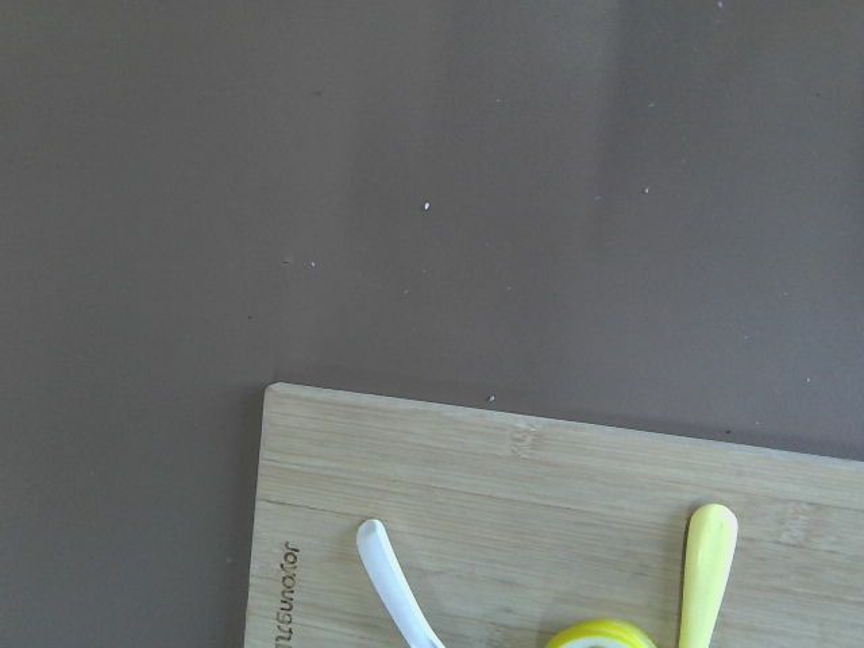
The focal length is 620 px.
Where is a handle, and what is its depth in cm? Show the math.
Pixel: (712, 533)
Edge pixels: (685, 574), (726, 579)
Span in the image = √((726 - 685)² + (579 - 574)²) = 41 px
True span ≈ 2.0 cm
Depth = focal length × true span / span in the image = 620 × 2.0 / 41 = 30.2 cm
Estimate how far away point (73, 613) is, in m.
0.390
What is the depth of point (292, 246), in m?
0.352
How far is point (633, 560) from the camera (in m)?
0.312
